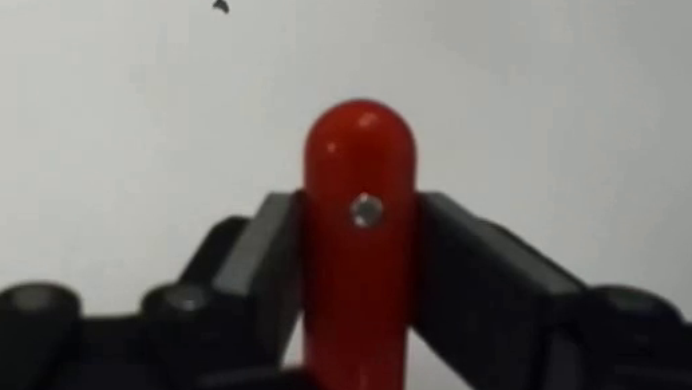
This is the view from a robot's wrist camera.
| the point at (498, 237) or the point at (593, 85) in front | The point at (498, 237). |
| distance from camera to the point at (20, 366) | 105 mm. |
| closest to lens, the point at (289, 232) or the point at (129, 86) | The point at (289, 232). |
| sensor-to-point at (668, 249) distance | 312 mm. |
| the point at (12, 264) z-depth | 263 mm. |
